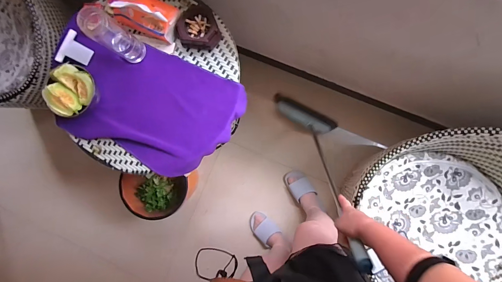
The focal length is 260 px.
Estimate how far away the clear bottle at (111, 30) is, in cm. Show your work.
Endpoints: (79, 10), (140, 61)
Physical size ≈ 21.4 cm
Apparent size = sqrt((140 - 79)^2 + (61 - 10)^2) = 80 px
Depth = focal length * physical size / apparent size = 260 * 21.4 / 80 = 69.5 cm
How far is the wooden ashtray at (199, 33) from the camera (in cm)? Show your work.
Endpoints: (198, 4), (198, 49)
Physical size ≈ 13.3 cm
Apparent size = 49 - 4 = 45 px
Depth = focal length * physical size / apparent size = 260 * 13.3 / 45 = 76.8 cm
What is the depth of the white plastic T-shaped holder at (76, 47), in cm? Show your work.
Endpoints: (75, 31), (59, 62)
Physical size ≈ 10.4 cm
Apparent size = sqrt((75 - 59)^2 + (62 - 31)^2) = 35 px
Depth = focal length * physical size / apparent size = 260 * 10.4 / 35 = 77.3 cm
